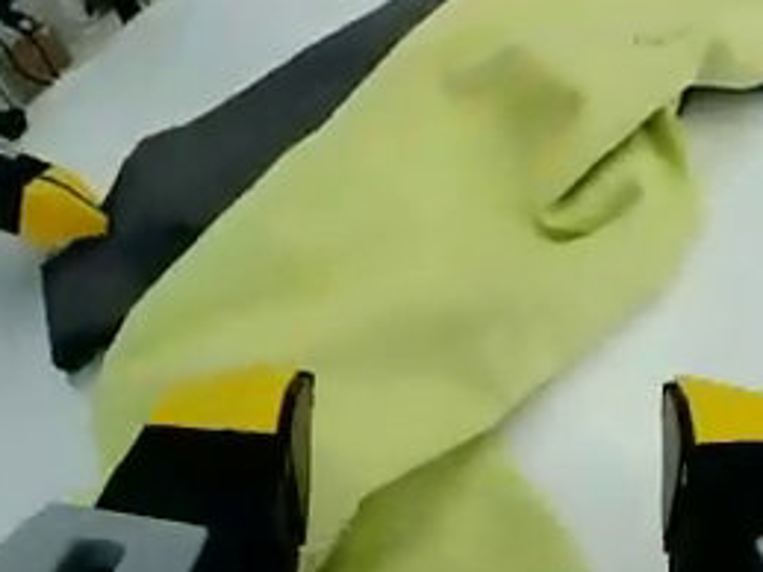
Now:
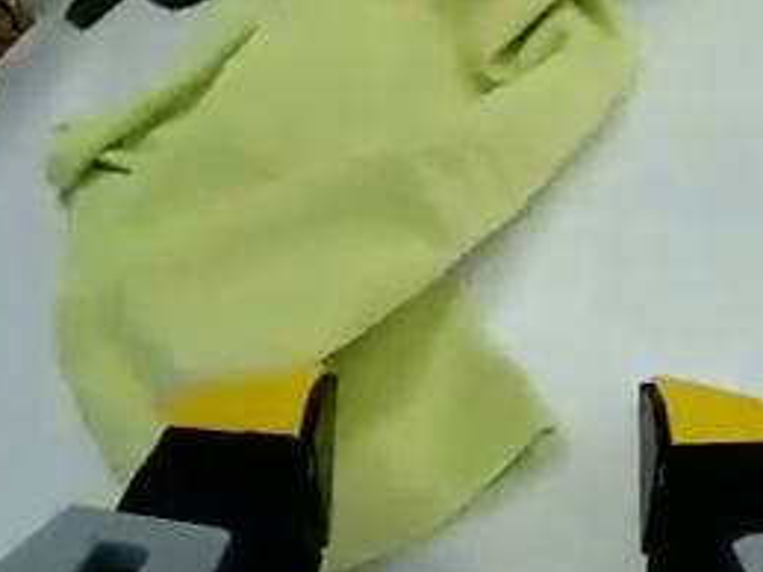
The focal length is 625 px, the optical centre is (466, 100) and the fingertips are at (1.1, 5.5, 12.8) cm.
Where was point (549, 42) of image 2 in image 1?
[612, 196]
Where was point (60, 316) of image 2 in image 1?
[95, 406]
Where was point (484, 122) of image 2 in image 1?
[540, 263]
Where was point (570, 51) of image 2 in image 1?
[632, 205]
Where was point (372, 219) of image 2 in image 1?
[414, 356]
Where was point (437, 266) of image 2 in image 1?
[482, 419]
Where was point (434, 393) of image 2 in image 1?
[469, 531]
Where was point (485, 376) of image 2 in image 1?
[519, 518]
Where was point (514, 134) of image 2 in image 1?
[569, 280]
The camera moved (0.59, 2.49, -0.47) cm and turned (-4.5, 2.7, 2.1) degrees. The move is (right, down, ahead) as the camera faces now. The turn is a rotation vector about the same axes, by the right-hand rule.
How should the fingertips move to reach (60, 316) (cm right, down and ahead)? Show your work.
In image 1: (95, 406)
Lens distortion: too large to triangulate
Depth ≈ 19.8 cm
Right of the camera ≈ -16.1 cm
Down from the camera ≈ 8.6 cm
From the fingertips = (right, down, depth) − fingertips = (-16.1, 8.6, 19.8) − (1.1, 5.5, 12.8) = (-17.2, 3.1, 7.0) cm
If I closed now, would that point be between the fingertips? no
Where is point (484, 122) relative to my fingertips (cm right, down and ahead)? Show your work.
In image 1: (540, 263)
Lens distortion: small
With the camera's turn undone = (540, 263) rotated by (4.5, -2.7, -2.1) degrees = (514, 209)
Parallax in y = 209 − 122 = 87 px
Pixels from centre = 209 − 100 = 109 px
Depth = (focal length × move down − pixels from centre × move ahead) ÷ parallax = (625 × 2.49 − 109 × (-0.47)) ÷ 87 = (1556.25 − (-51.23)) ÷ 87 = 1607.48 ÷ 87 = 18.5 cm
Right of the camera = (x − centre x) × depth ÷ focal length = (484 − 466) × 18.5 ÷ 625 = 0.5 cm
Down from the camera = (y − centre y) × depth ÷ focal length = (122 − 100) × 18.5 ÷ 625 = 0.7 cm
From the fingertips = (right, down, depth) − fingertips = (0.5, 0.7, 18.5) − (1.1, 5.5, 12.8) = (-0.6, -4.8, 5.7) cm
If I closed now, would that point be between the fingertips? no
